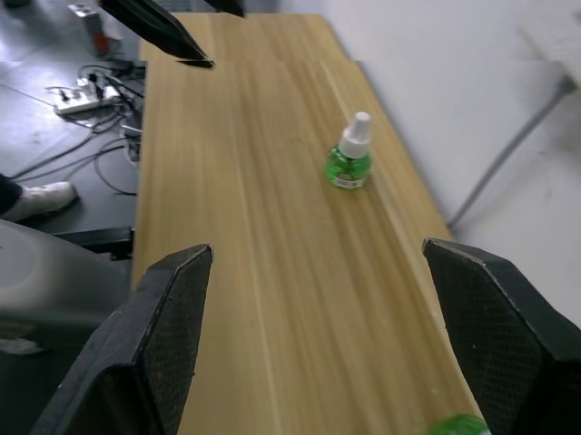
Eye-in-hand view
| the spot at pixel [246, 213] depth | 30 cm |
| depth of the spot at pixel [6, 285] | 29 cm |
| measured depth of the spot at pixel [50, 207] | 101 cm |
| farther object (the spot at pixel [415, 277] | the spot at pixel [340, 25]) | the spot at pixel [340, 25] |
